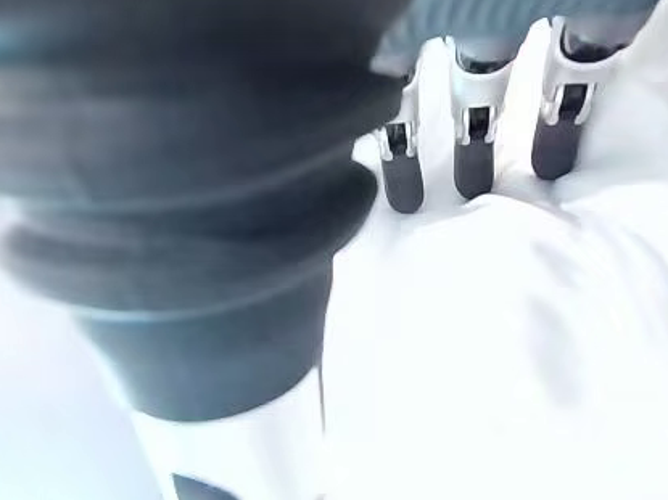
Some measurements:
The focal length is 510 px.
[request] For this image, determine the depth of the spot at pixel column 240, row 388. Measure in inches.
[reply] 2.6 in
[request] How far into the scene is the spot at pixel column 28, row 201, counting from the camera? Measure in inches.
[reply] 2.2 in
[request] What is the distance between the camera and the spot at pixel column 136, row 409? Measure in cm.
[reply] 6.8 cm
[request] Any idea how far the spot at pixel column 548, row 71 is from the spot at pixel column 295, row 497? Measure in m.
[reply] 0.126 m
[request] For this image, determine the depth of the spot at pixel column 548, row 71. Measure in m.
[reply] 0.140 m
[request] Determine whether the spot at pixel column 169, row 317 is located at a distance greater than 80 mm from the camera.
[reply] no
